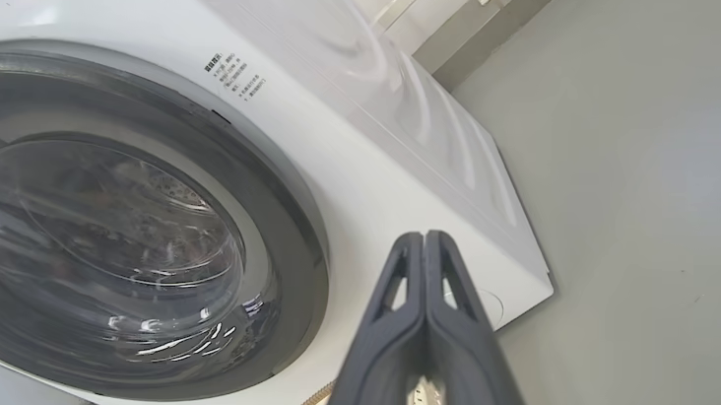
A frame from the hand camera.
So how far is the spot at pixel 27,137 from the spot at pixel 653,74 (inches)? Tell me briefly.
Answer: Roughly 30.7 inches in a straight line.
Measure the straight-line distance from the spot at pixel 290,350 to the spot at pixel 625,184. I need it in inches. Tell me briefly.
Answer: Somewhere around 18.4 inches.
am i right that the spot at pixel 653,74 is further from camera than the spot at pixel 331,73
Write 1 for yes and 0 for no.
Answer: 1
Depth estimate for the spot at pixel 27,137, please. I need it in inches. Tell me briefly.
Answer: Maybe 17.6 inches.
What is the distance between the camera and the spot at pixel 98,274 (inches)? Answer in a sentence.
Answer: It's 24.5 inches away.
What's the distance to the spot at pixel 290,350 from the camera position (inches)? Answer in a sentence.
Answer: I'd say 22.6 inches.
Checking: how far is the spot at pixel 625,184 from my camera right now (inches)? Tell me briefly.
Answer: About 23.6 inches.
Determine the distance from the spot at pixel 98,274 to the spot at pixel 16,34. I need it in inches. Answer in a sentence.
Answer: That's roughly 12.6 inches.
